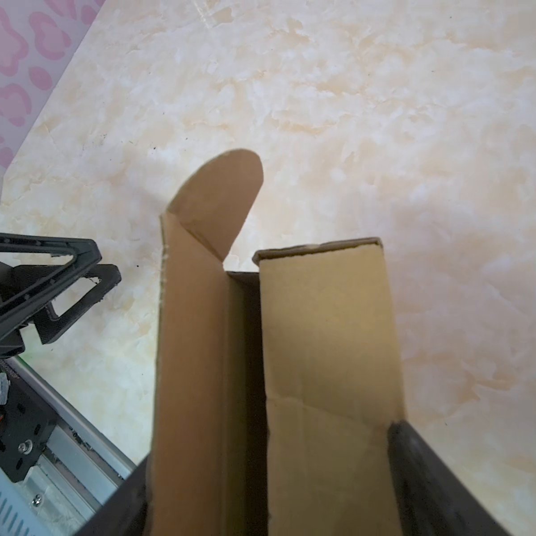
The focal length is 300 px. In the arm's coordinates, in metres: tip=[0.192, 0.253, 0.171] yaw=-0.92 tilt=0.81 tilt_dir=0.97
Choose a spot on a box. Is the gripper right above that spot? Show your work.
Box: at (278, 384)
Where the gripper would land: (283, 441)
Offset right in the image ≈ 0.001 m
Offset up in the image ≈ 0.017 m
Image right, in the arm's axes = (cos(yaw), sin(yaw)) = (cos(-0.92), sin(-0.92)) = (0.606, -0.796)
Image up, in the arm's axes = (-sin(yaw), cos(yaw)) = (0.796, 0.606)
Move = offset right · image right + offset up · image up = 0.001 · (0.606, -0.796) + 0.017 · (0.796, 0.606) = (0.014, 0.010) m
Goal = tip + move = (0.192, 0.253) + (0.014, 0.010) = (0.206, 0.263) m
Distance to move = √(0.014² + 0.010²) = 0.017 m
Lined up (within 0.02 m)? 0.017 < 0.02, so yes
